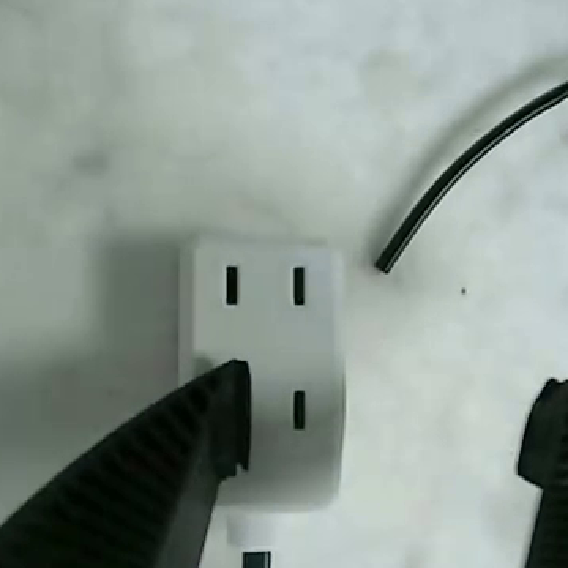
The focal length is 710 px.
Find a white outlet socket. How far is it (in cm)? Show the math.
Pixel: (272, 332)
Edge pixels: (261, 242), (261, 510)
Apparent size = 510 − 242 = 268 px
True size ≈ 5.1 cm
Distance from the camera = focal length × true size / apparent size = 710 × 5.1 / 268 = 13.5 cm
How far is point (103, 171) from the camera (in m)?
0.144
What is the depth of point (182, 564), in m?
0.100
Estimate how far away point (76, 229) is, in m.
0.141
